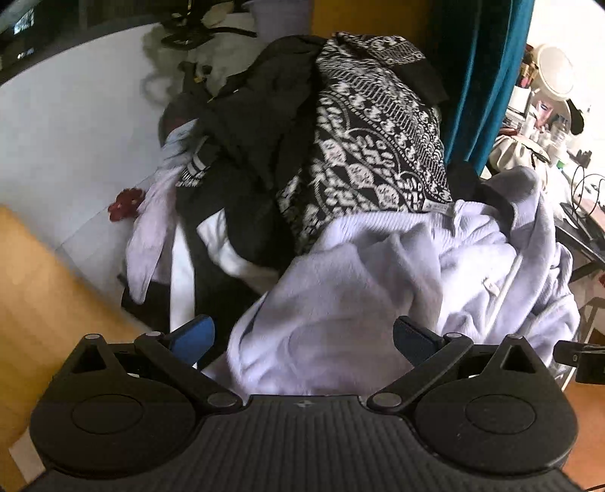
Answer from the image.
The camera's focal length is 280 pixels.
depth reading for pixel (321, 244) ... 245 mm
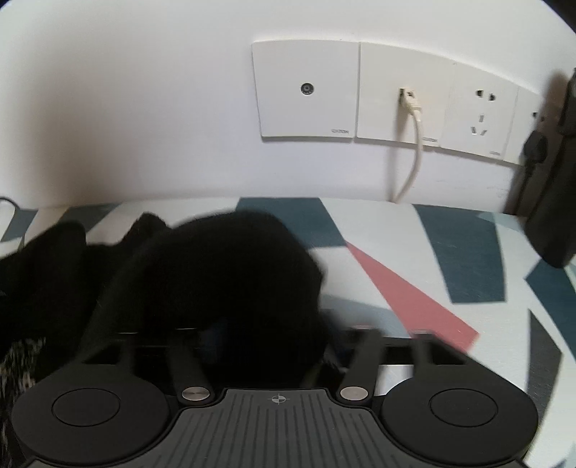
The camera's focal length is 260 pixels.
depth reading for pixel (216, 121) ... 229 mm
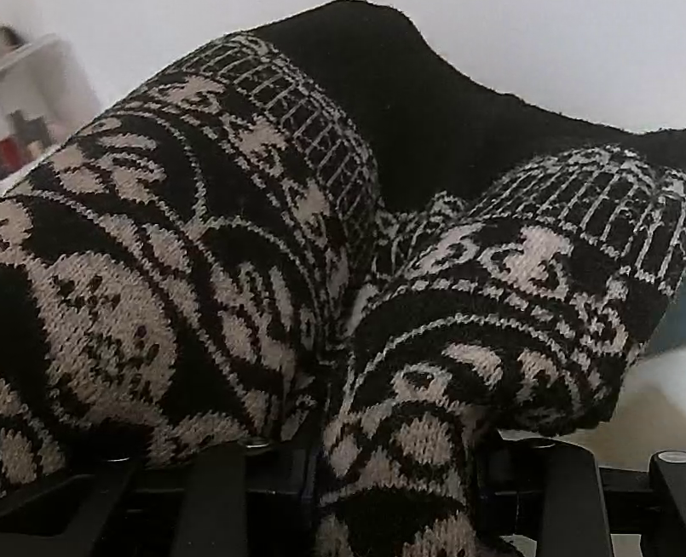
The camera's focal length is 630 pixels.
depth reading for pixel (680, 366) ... 271 mm
